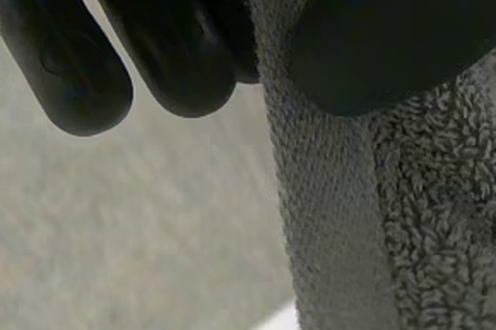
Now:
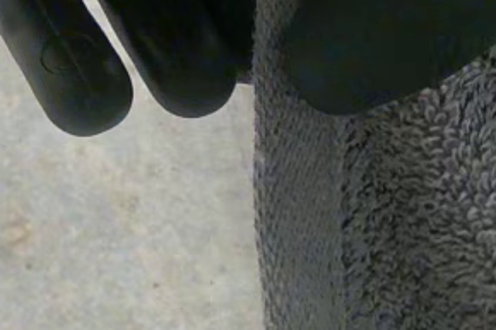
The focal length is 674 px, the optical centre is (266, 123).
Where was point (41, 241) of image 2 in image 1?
out of view
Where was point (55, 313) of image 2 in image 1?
out of view
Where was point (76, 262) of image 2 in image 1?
out of view
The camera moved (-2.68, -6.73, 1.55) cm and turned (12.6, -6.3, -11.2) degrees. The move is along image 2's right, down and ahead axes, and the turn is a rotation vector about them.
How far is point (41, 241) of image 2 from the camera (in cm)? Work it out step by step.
In image 1: out of view, so can't triangulate
Depth ≈ 65.3 cm
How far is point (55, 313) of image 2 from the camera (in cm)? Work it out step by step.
In image 1: out of view, so can't triangulate
Depth ≈ 64.5 cm
